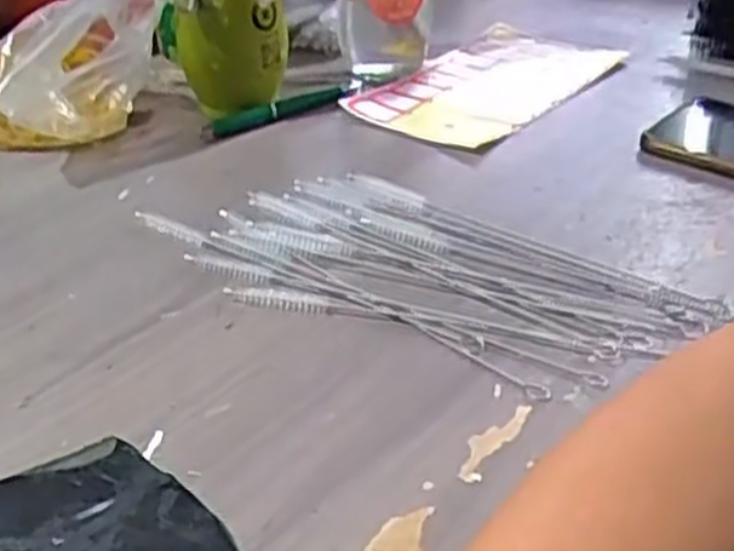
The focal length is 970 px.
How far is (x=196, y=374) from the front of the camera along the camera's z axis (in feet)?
1.51

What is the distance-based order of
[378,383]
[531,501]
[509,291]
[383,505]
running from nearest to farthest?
[531,501], [383,505], [378,383], [509,291]

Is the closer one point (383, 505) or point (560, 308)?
point (383, 505)

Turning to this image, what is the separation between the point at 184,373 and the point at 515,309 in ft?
0.55

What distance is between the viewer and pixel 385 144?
64.8cm

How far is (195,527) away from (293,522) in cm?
3.9

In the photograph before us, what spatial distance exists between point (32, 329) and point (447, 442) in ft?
0.74

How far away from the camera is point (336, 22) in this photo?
2.433 ft

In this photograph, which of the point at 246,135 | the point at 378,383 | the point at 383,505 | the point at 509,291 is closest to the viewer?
the point at 383,505

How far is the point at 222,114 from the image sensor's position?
0.69 meters

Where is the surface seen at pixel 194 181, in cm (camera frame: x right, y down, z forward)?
(-10.9, -6.0, 60.6)

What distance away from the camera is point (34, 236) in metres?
0.56

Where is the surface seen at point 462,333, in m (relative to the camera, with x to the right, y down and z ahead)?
(0.046, 0.028, 0.475)

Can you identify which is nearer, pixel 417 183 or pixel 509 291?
pixel 509 291

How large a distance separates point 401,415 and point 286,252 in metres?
0.14

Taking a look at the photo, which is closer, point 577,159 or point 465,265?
point 465,265

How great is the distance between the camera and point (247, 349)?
47.1cm

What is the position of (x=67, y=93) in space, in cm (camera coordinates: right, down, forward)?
(-20.7, -12.6, 65.8)

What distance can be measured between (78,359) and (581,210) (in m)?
0.29

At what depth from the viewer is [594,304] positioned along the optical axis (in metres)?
0.49

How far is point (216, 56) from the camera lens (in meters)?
0.65

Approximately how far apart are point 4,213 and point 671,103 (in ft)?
1.49

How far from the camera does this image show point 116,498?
38.8cm
